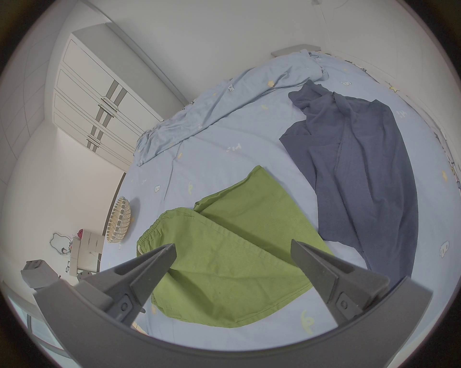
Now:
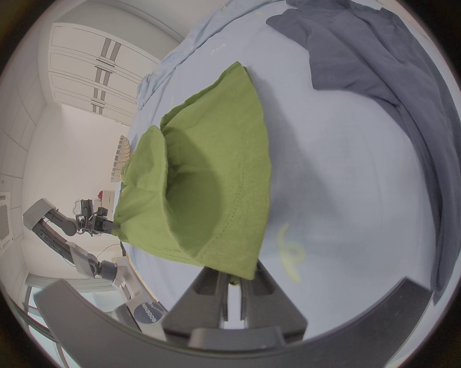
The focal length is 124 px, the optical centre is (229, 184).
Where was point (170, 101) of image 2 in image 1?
[186, 187]
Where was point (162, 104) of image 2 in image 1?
[175, 183]
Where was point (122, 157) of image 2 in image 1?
[125, 223]
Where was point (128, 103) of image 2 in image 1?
[124, 150]
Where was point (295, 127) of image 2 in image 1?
hidden
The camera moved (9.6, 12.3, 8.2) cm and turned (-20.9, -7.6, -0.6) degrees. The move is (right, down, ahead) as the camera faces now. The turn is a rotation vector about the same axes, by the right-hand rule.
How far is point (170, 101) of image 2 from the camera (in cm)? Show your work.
Same point in image 1: (186, 187)
Lens distortion: too large to triangulate
Depth: about 32.5 cm
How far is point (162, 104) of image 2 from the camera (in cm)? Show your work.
Same point in image 1: (175, 183)
Lens distortion: too large to triangulate
Depth: about 37.4 cm
